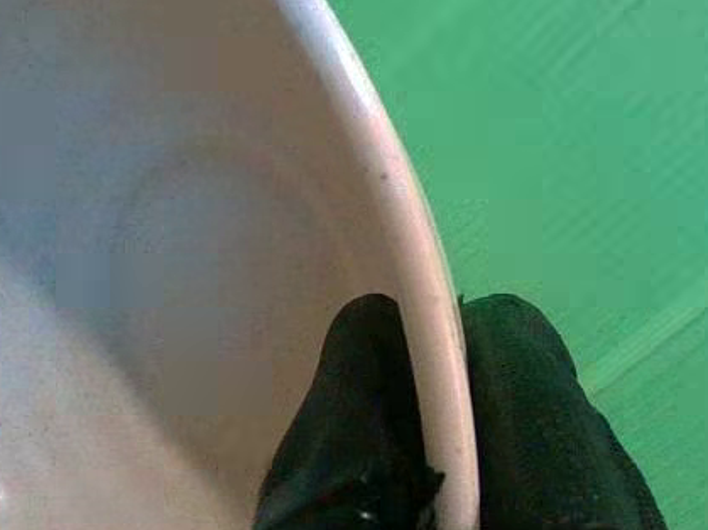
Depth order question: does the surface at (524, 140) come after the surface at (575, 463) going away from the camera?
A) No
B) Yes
B) Yes
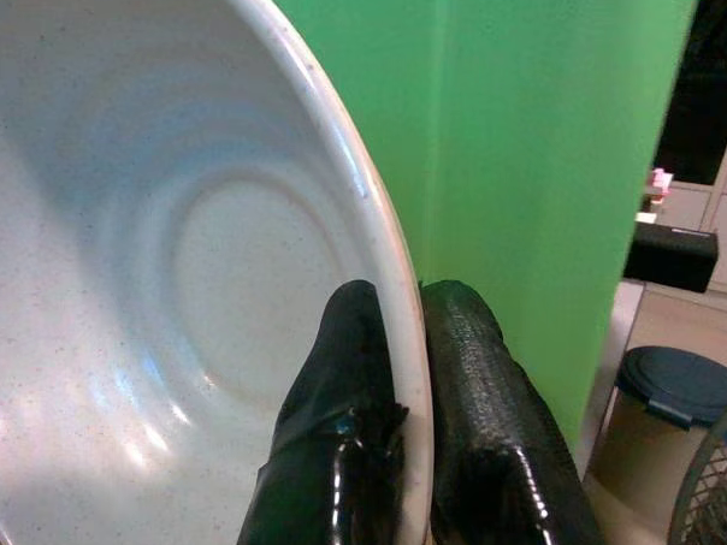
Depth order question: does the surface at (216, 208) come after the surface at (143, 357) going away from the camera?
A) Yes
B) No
B) No
